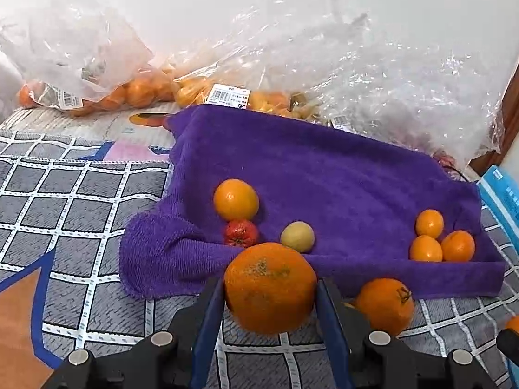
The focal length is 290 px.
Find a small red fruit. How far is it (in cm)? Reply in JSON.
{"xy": [241, 234], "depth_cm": 18.9}
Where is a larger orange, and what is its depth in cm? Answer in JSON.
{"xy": [386, 300], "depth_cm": 16.2}
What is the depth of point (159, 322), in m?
0.147
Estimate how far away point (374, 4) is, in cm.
35.9
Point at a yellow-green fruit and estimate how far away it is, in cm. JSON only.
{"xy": [298, 236], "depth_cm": 20.1}
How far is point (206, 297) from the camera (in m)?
0.099
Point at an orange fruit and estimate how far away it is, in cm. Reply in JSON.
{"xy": [270, 282], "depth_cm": 11.2}
